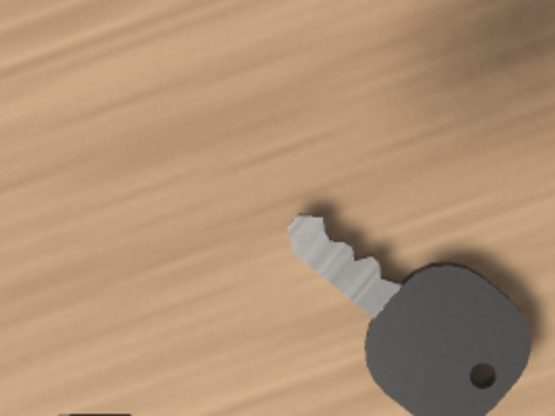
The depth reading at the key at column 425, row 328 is 145 millimeters.
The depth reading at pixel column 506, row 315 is 144 millimeters.
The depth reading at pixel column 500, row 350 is 145 millimeters.
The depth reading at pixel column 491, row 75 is 144 millimeters.
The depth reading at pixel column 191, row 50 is 147 millimeters.
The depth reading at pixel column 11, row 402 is 156 millimeters.
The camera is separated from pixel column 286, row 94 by 147 millimeters.
